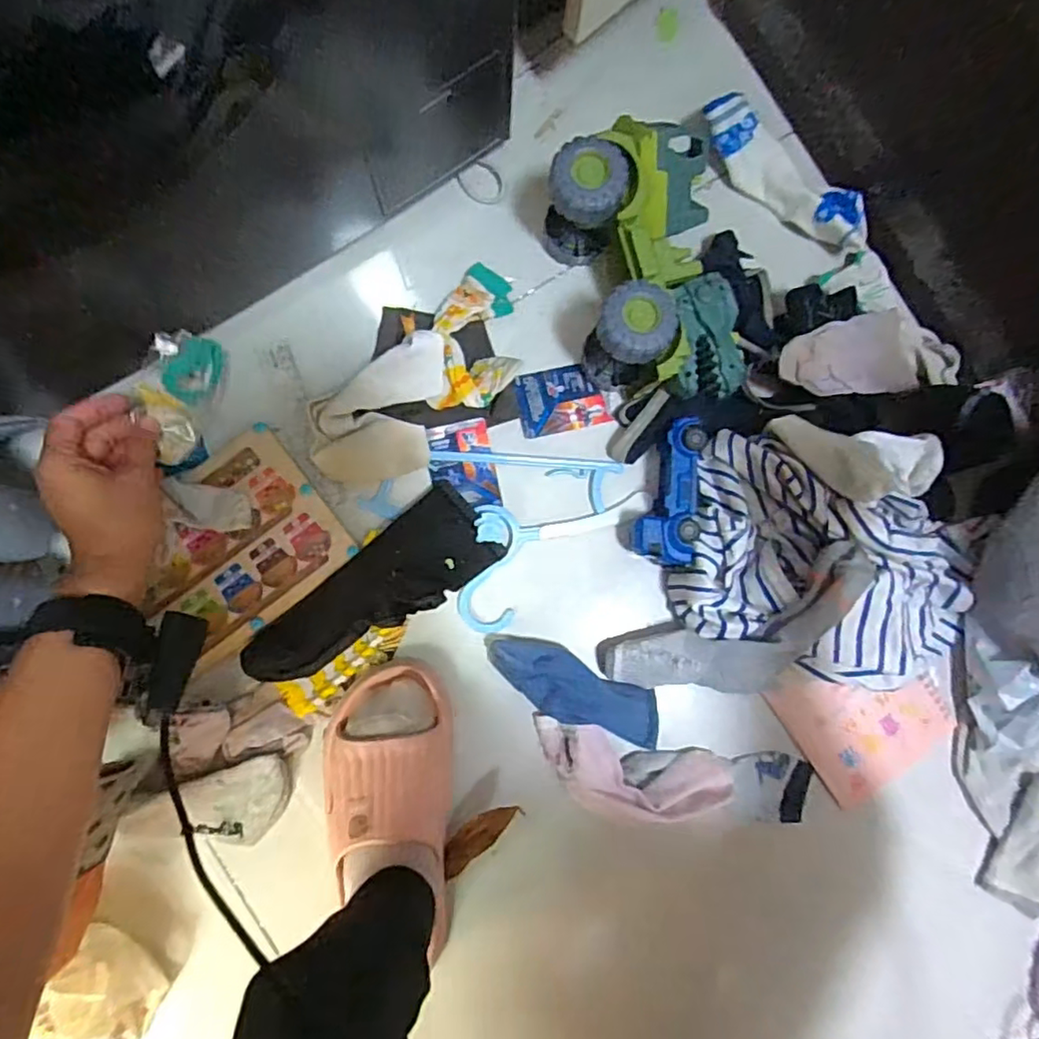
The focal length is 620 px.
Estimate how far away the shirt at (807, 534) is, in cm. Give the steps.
Endpoints: (695, 515), (968, 610)
Real size ≈ 24.4 cm
Size in pixels = sqrt((968 - 695)^2 + (610 - 515)^2) = 289 px
Depth = focal length * real size / size in pixels = 620 * 24.4 / 289 = 52.3 cm
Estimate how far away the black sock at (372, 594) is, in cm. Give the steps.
Endpoints: (258, 681), (471, 506)
Real size ≈ 23.5 cm
Size in pixels = sqrt((471 - 258)^2 + (681 - 506)^2) = 276 px
Depth = focal length * real size / size in pixels = 620 * 23.5 / 276 = 52.8 cm
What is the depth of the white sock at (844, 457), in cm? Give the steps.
Endpoints: (765, 430), (944, 457)
Real size ≈ 14.8 cm
Size in pixels = sqrt((944 - 765)^2 + (457 - 430)^2) = 181 px
Depth = focal length * real size / size in pixels = 620 * 14.8 / 181 = 50.7 cm
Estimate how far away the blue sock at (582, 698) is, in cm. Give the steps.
Endpoints: (485, 648), (658, 733)
Real size ≈ 16.3 cm
Size in pixels = sqrt((658 - 485)^2 + (733 - 648)^2) = 193 px
Depth = focal length * real size / size in pixels = 620 * 16.3 / 193 = 52.4 cm
